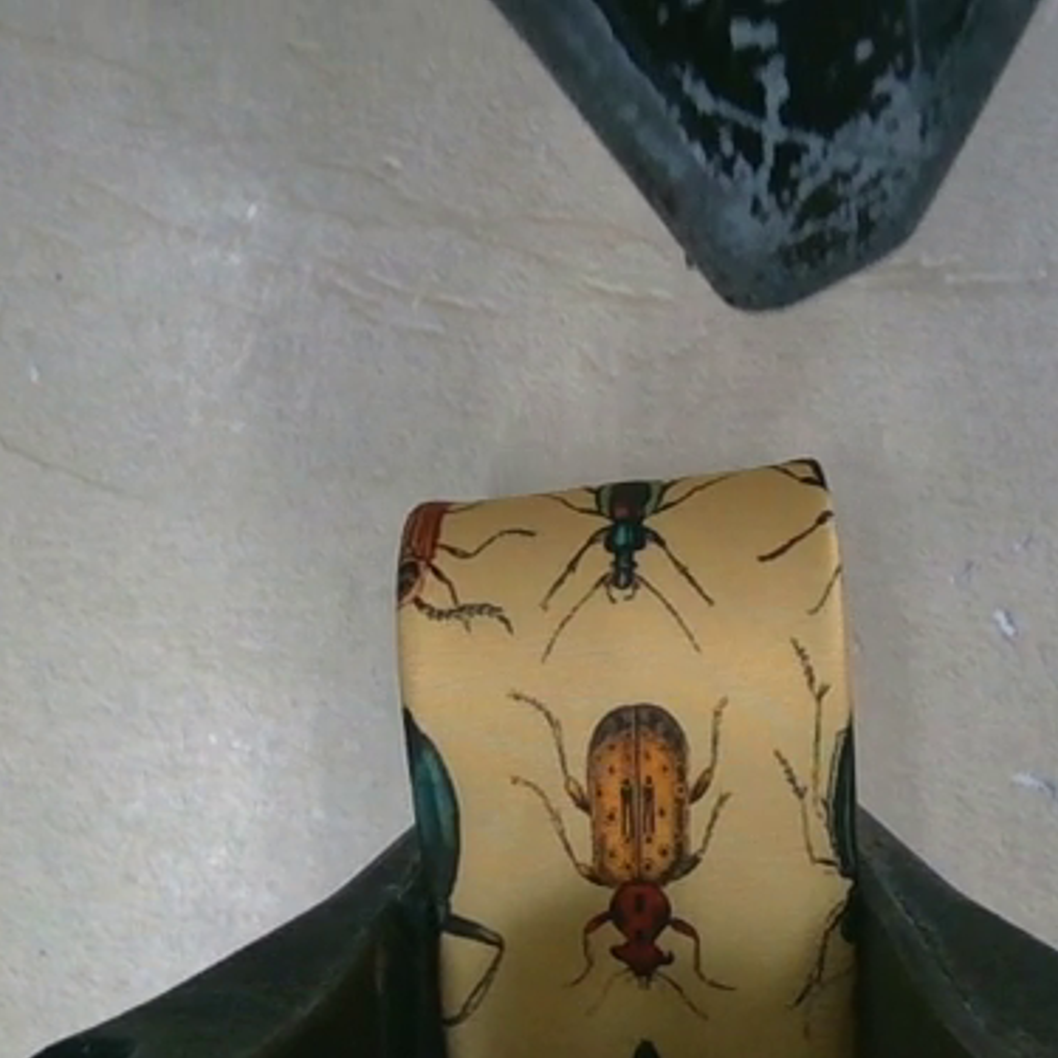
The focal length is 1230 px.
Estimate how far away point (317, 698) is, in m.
0.15
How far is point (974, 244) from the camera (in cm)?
14.6
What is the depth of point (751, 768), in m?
0.11
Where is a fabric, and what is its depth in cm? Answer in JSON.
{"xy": [613, 610], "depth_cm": 11.3}
